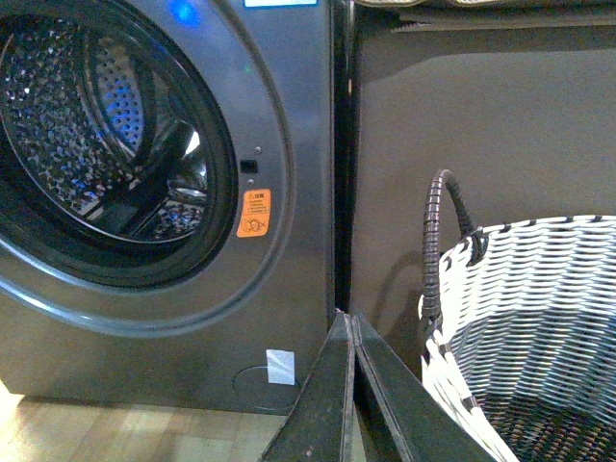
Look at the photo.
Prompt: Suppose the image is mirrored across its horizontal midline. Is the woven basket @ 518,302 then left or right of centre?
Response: Right.

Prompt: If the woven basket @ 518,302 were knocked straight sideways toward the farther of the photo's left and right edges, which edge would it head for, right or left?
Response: Left.

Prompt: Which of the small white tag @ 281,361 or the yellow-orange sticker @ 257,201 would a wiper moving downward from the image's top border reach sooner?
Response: The yellow-orange sticker.

